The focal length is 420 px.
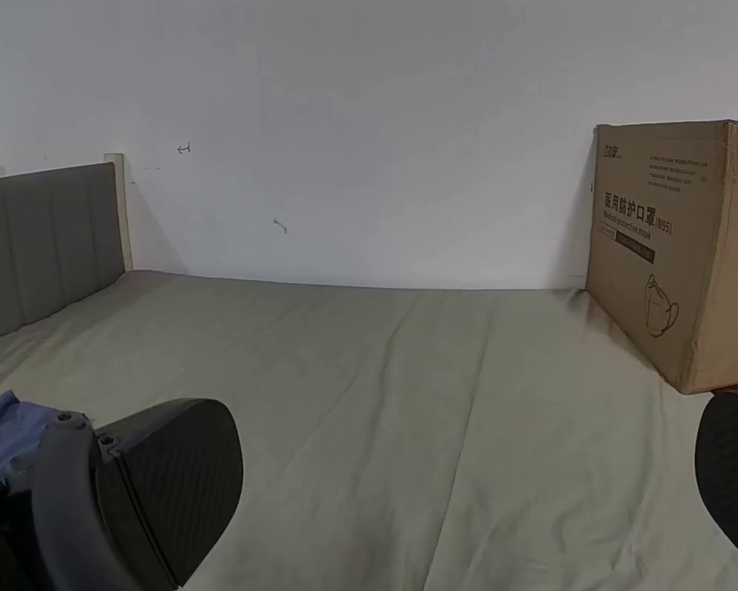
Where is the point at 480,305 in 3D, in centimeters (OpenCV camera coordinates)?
(29.0, 3.0, 108.4)

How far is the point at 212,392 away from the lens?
724mm

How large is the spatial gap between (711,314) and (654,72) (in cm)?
81.5

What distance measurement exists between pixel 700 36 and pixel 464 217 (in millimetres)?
966

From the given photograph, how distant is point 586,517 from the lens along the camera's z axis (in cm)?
42.9

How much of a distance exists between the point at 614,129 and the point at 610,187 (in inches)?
6.20

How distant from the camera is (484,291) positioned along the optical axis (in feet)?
3.857

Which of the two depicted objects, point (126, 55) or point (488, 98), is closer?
point (488, 98)

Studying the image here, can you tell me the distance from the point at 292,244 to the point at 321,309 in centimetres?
27.5

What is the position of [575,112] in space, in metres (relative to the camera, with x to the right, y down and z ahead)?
(0.571, -0.501, 0.985)

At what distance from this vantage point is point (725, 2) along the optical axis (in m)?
0.735

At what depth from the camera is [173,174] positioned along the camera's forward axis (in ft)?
4.079

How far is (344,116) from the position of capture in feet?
3.596

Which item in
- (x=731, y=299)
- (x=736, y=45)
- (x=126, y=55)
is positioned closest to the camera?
(x=731, y=299)

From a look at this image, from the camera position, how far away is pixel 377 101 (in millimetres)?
1067

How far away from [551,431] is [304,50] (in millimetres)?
1108

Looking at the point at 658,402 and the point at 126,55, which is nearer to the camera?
the point at 658,402

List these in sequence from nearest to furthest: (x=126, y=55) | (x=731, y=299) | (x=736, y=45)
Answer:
(x=731, y=299) → (x=736, y=45) → (x=126, y=55)

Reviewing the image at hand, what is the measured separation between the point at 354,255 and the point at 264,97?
1.742ft

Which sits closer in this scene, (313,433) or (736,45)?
(313,433)

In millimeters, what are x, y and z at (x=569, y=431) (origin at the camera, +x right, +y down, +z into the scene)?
(292, 225, 585)

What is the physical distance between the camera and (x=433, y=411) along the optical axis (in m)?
0.672

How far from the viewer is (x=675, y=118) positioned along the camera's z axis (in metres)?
0.928
